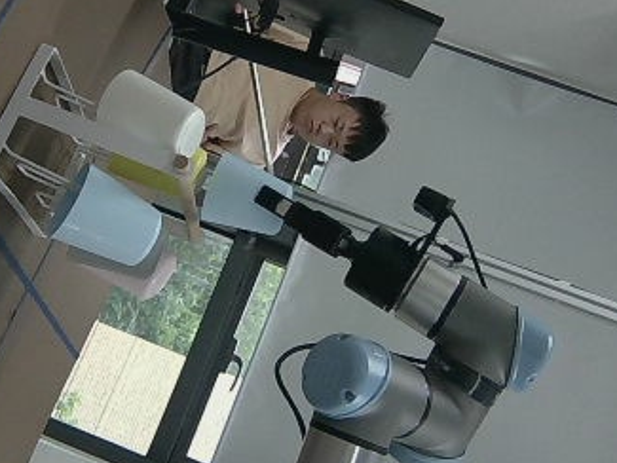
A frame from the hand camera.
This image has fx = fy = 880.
Query: Tell me if the light blue cup located at (103, 221) is wider than 0.03 m.
[a] No [b] Yes
Result: b
Query: Tell me the actual length of the light blue cup located at (103, 221).
[a] 0.738 m [b] 0.186 m [c] 0.093 m [d] 0.371 m
Result: c
Query: What distance separates the light blue cup located at (103, 221) from the camera?
[a] 0.772 m [b] 1.202 m
Result: a
